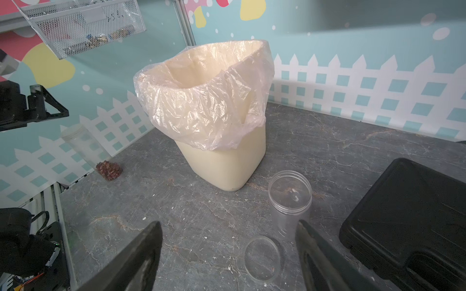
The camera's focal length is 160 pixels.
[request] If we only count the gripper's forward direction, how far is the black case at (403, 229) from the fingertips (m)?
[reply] Looks like 0.089 metres.
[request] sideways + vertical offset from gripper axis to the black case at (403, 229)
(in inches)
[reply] You'd move 9.4 inches to the right and 4.5 inches down.
